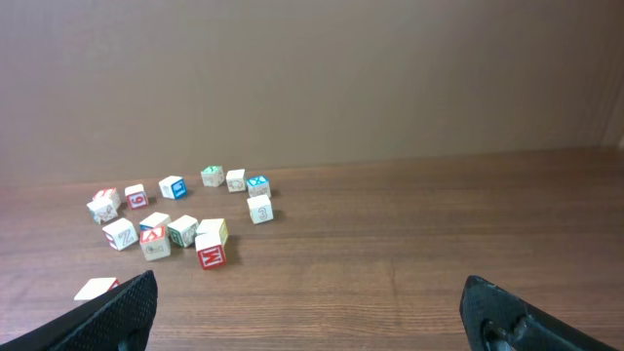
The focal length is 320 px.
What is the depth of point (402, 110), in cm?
58.4
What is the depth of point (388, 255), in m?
0.376
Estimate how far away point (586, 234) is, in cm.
37.5
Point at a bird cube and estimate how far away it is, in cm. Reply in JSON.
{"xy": [260, 210], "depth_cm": 45.9}
